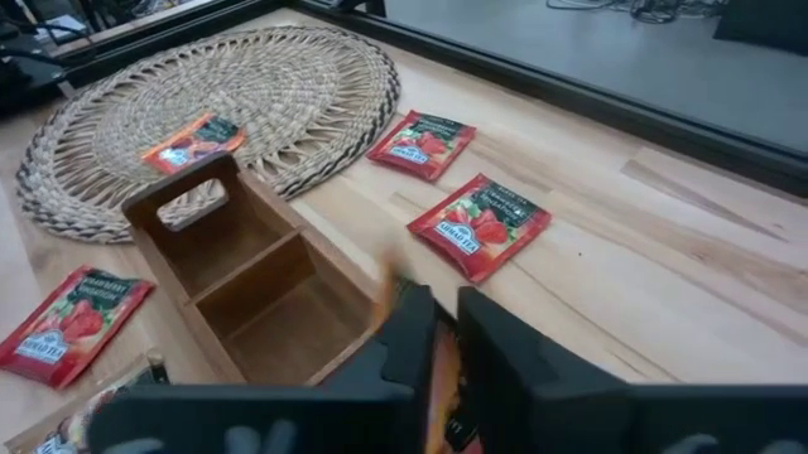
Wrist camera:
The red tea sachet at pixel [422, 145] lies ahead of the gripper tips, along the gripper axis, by 245 mm.
